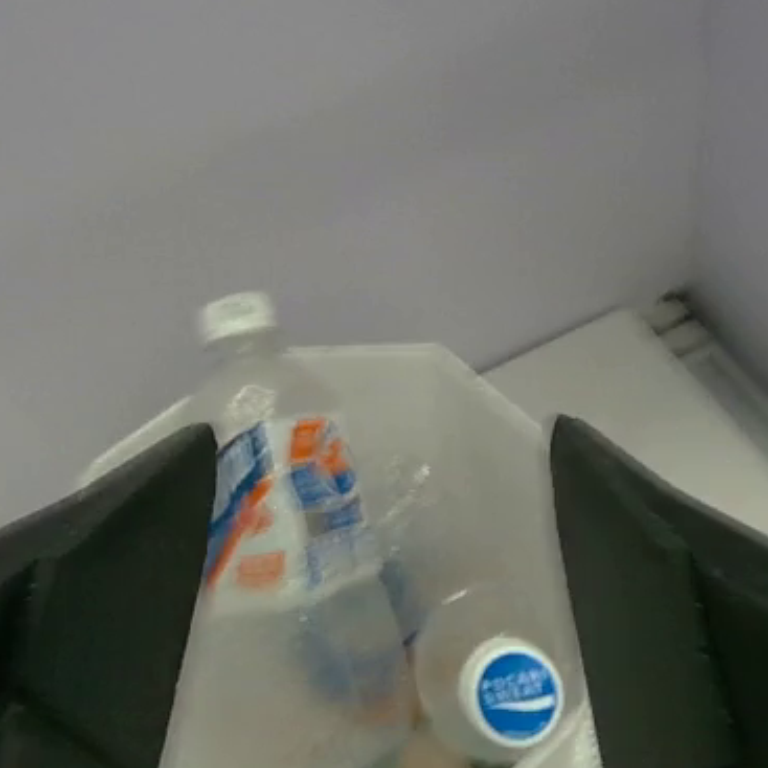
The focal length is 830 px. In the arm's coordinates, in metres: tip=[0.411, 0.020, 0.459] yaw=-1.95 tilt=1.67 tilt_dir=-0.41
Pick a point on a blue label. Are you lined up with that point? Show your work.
Blue label: pixel (517, 685)
Spot straight below the gripper: (517, 732)
Gap right in the picture ≈ 0.002 m
Gap up in the picture ≈ 0.012 m
Picture right, in the arm's axes = (cos(yaw), sin(yaw)) = (cos(-1.95), sin(-1.95)) = (-0.370, -0.929)
Picture up, in the arm's axes = (-sin(yaw), cos(yaw)) = (0.929, -0.370)
Move = gap right × picture right + gap up × picture up = 0.002 × (-0.370, -0.929) + 0.012 × (0.929, -0.370) = (0.010, -0.006) m
New position = tip + move = (0.411, 0.020) + (0.010, -0.006) = (0.421, 0.014) m
Distance to move = √(0.010² + (-0.006)²) = 0.012 m
Lined up (within 0.02 m)? 0.012 < 0.02, so yes
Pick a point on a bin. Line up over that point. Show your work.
Bin: pixel (415, 402)
Spot straight below the gripper: (517, 732)
Gap right in the picture ≈ -0.035 m
Gap up in the picture ≈ 0.153 m
Picture right, in the arm's axes = (cos(yaw), sin(yaw)) = (cos(-1.95), sin(-1.95)) = (-0.370, -0.929)
Picture up, in the arm's axes = (-sin(yaw), cos(yaw)) = (0.929, -0.370)
Move = gap right × picture right + gap up × picture up = -0.035 × (-0.370, -0.929) + 0.153 × (0.929, -0.370) = (0.155, -0.024) m
New position = tip + move = (0.411, 0.020) + (0.155, -0.024) = (0.566, -0.004) m
Distance to move = √(0.155² + (-0.024)²) = 0.157 m
Lined up before the move (within 0.02 m)? 0.157 ≥ 0.02, so no
